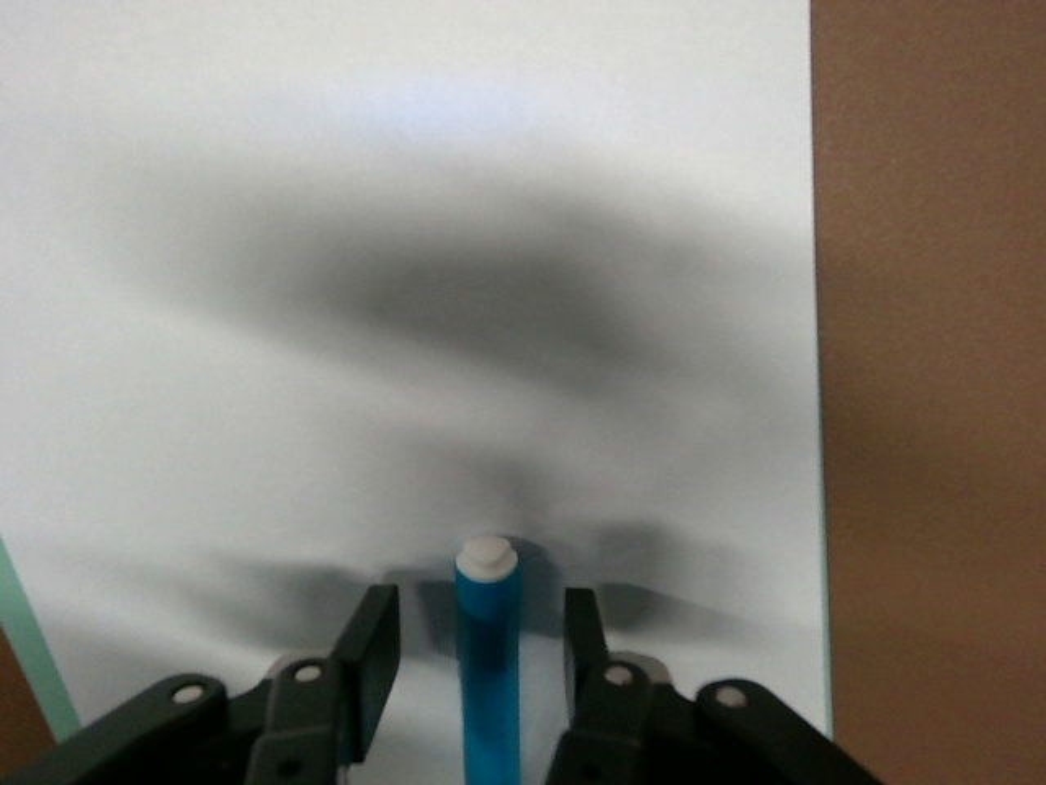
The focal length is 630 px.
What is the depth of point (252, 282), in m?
0.144
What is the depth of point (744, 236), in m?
0.139
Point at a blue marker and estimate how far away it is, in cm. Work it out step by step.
Position in the image: (486, 656)
Edges: (458, 659), (518, 659)
Size in pixels = 518 − 458 = 60 px
Real size ≈ 1.5 cm
Distance = focal length × real size / size in pixels = 630 × 1.5 / 60 = 15.8 cm
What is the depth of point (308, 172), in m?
0.137
